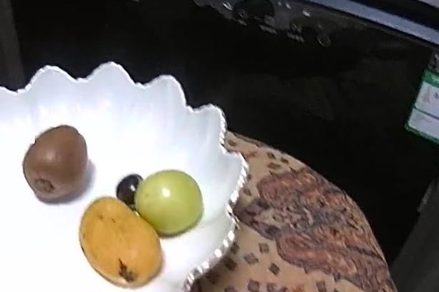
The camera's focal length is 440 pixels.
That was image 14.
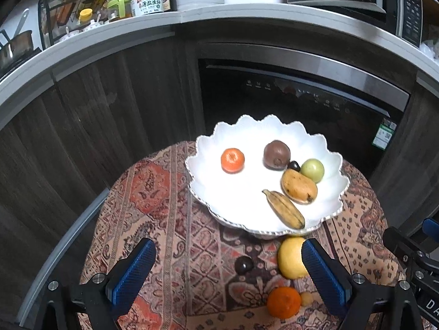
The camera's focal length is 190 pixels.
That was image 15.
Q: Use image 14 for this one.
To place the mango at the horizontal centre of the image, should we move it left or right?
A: Right
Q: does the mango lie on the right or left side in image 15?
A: Right
